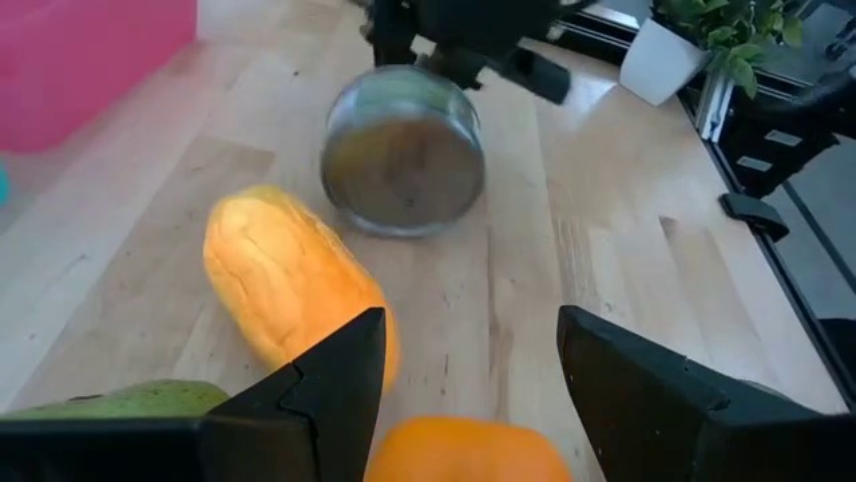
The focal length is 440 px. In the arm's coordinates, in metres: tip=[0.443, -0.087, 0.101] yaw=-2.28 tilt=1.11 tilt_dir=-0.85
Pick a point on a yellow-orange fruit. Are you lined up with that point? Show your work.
Yellow-orange fruit: at (289, 289)
Going straight down, the gripper lands at: (389, 447)
Error right in the image ≈ -0.050 m
Error up in the image ≈ 0.037 m
Image right, in the arm's axes = (cos(yaw), sin(yaw)) = (cos(-2.28), sin(-2.28)) = (-0.651, -0.759)
Image up, in the arm's axes = (-sin(yaw), cos(yaw)) = (0.759, -0.651)
Move = error right × image right + error up × image up = -0.050 × (-0.651, -0.759) + 0.037 × (0.759, -0.651) = (0.061, 0.014) m
Target = tip + move = (0.443, -0.087) + (0.061, 0.014) = (0.504, -0.073) m
Distance to move = √(0.061² + 0.014²) = 0.063 m
Lined up (within 0.02 m)? 0.063 ≥ 0.02, so no
